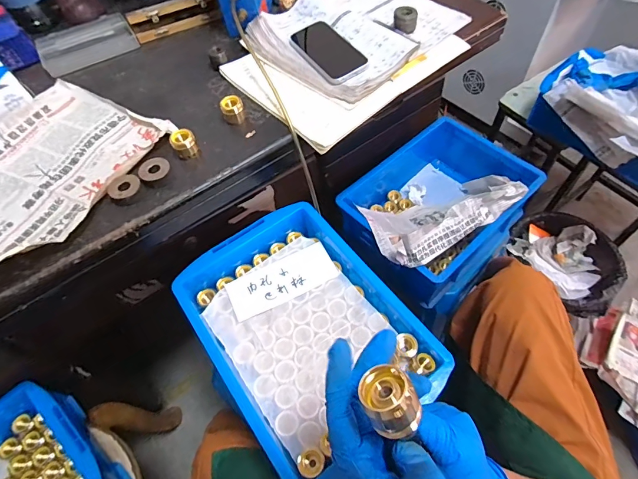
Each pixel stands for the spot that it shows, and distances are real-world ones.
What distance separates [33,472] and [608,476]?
2.572 feet

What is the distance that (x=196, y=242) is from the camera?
69.8 cm

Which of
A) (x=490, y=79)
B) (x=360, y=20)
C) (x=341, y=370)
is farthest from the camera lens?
(x=490, y=79)

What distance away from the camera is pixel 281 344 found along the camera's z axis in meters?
0.536

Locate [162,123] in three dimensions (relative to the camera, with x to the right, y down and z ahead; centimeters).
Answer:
(-22.7, -16.9, 56.5)

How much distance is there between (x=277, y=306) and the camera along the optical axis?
566 millimetres

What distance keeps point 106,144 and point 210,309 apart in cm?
28.1

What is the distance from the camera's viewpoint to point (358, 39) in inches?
24.32

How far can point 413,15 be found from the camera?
627 millimetres

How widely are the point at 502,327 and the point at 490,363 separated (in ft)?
0.180

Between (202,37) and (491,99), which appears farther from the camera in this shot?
(491,99)

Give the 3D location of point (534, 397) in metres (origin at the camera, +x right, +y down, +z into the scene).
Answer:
(0.274, 0.200, 0.452)

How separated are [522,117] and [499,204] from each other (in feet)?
1.576

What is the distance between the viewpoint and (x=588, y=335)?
1.013 meters

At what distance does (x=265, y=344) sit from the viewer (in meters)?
0.536

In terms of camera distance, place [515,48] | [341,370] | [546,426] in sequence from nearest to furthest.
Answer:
[341,370], [546,426], [515,48]

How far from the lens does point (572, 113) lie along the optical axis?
31.32 inches

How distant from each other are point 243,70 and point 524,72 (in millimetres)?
1070

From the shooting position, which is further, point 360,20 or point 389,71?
point 360,20

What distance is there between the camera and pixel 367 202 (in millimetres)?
807

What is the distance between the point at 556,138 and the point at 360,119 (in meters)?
0.628

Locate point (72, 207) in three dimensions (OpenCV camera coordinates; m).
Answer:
(-0.313, -0.040, 0.504)

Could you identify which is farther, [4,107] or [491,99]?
[491,99]
